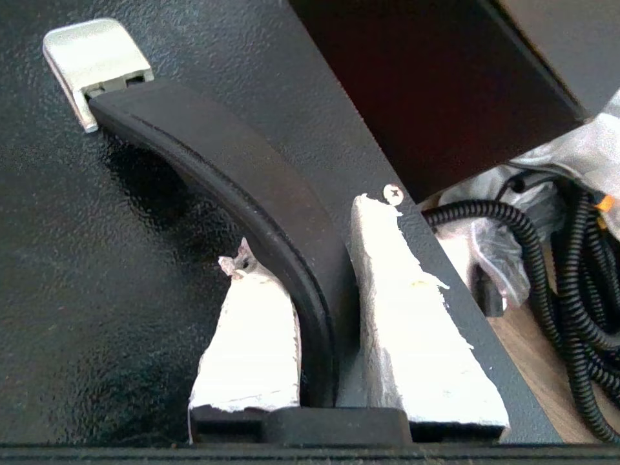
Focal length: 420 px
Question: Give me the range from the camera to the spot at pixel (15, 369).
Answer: roughly 4.6 inches

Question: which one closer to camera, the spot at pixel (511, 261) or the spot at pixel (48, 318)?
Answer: the spot at pixel (48, 318)

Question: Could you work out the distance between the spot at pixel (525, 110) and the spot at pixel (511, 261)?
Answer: roughly 10.7 inches

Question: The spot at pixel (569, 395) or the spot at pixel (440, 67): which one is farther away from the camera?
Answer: the spot at pixel (569, 395)

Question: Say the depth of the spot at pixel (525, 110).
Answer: roughly 11.6 inches

